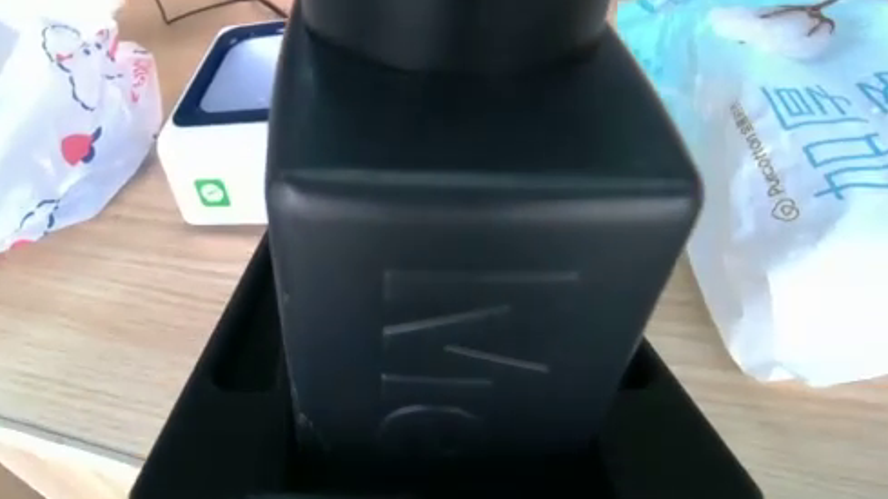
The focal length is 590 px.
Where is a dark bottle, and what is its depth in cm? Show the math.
Location: (485, 187)
Edges: (267, 188), (700, 188)
Apparent size = 700 - 267 = 433 px
Actual size: about 3.7 cm
Distance from the camera = focal length * actual size / apparent size = 590 * 3.7 / 433 = 5.0 cm
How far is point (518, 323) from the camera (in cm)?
5.8
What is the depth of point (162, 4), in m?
0.60
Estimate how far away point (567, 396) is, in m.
0.07
